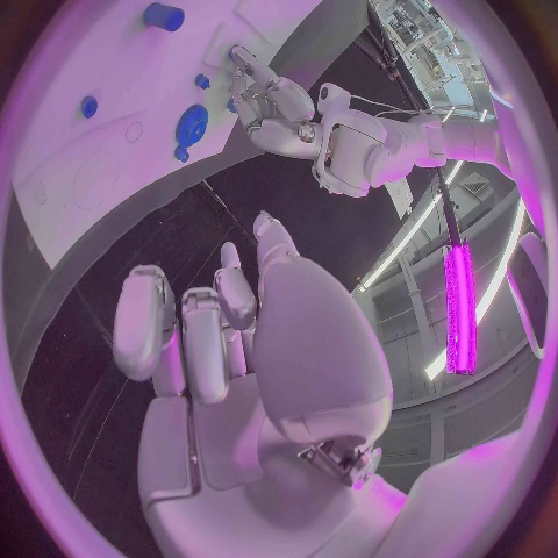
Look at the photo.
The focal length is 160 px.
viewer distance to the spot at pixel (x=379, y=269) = 2.2 metres
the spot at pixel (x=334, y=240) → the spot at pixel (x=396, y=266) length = 2.3 metres
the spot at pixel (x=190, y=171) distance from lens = 0.3 metres
